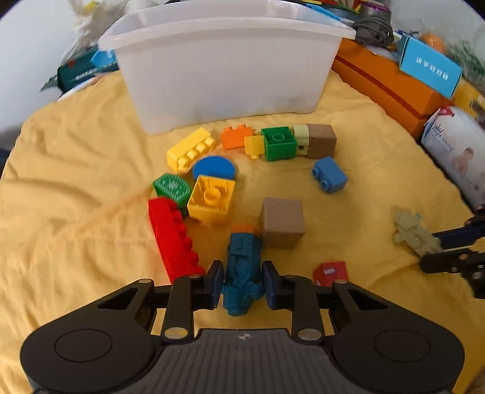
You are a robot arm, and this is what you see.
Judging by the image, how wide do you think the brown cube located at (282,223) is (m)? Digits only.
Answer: 0.031
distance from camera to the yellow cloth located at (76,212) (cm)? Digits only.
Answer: 17.9
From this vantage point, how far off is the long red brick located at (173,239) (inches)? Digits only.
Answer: 5.9
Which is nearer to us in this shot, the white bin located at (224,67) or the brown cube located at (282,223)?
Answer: brown cube
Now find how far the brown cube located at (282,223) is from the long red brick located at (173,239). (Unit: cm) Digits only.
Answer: 7.7
